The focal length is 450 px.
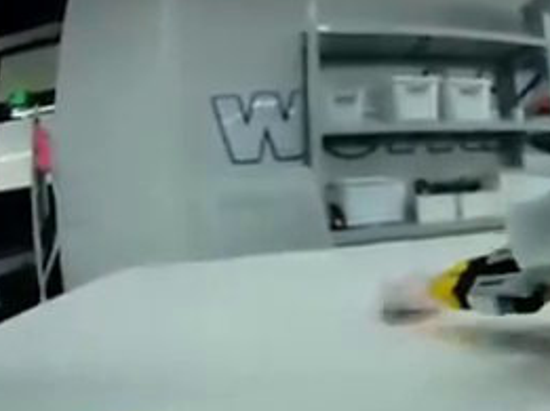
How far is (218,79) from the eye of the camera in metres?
2.898

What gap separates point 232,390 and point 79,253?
2.677 metres

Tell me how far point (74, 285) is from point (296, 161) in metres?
1.675

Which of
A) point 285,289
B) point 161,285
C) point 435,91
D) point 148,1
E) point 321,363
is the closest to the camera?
point 321,363

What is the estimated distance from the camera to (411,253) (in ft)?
3.248

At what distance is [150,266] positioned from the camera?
1225mm

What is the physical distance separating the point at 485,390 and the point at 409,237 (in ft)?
7.274

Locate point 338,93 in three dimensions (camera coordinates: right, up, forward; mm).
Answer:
(340, 637, 2497)

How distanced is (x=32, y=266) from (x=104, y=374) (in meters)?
2.522

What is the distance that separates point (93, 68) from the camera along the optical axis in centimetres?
272.8

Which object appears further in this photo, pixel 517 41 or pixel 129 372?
pixel 517 41

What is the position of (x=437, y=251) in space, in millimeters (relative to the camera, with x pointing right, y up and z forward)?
(369, -106, 973)

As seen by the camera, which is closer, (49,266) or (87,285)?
(87,285)

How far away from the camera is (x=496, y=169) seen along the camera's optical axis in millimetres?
3027

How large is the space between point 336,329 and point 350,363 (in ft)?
0.353

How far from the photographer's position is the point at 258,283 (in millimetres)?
807

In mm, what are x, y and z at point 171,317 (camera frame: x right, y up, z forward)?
(-149, -148, 599)

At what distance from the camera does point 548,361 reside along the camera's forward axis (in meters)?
0.271

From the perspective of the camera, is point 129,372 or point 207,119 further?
point 207,119

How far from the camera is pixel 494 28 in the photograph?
3009 millimetres

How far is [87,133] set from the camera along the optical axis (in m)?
2.721

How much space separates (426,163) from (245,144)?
125.5 cm

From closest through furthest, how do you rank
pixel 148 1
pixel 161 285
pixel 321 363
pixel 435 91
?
pixel 321 363
pixel 161 285
pixel 435 91
pixel 148 1
